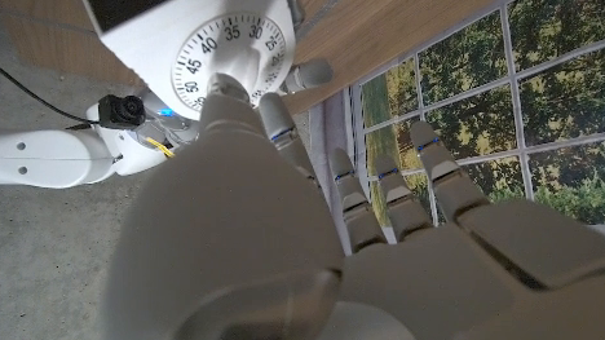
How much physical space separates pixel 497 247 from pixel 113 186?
92.1 cm

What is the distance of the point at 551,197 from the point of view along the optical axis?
1.471ft

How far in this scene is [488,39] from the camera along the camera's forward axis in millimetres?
535

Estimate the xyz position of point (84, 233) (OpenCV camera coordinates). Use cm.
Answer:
(-52.3, 14.4, 77.5)

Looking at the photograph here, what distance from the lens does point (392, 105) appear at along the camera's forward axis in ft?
2.429

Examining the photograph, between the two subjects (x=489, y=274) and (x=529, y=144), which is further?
(x=529, y=144)

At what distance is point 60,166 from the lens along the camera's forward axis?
0.392 metres

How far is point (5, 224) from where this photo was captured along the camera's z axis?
2.337 ft

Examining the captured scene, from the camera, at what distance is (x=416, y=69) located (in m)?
0.676

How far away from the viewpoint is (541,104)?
46.1 centimetres

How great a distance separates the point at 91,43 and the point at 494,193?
34.55 inches

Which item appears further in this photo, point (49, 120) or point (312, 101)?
point (312, 101)

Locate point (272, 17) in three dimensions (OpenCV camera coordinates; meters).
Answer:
(-0.015, -0.073, 0.154)

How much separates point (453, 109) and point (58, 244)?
95.0 centimetres

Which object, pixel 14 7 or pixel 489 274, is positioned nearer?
pixel 489 274

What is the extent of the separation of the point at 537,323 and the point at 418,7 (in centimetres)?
61.7

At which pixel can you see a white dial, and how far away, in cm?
(222,54), 15.5 cm

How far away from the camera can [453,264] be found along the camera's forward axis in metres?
0.060
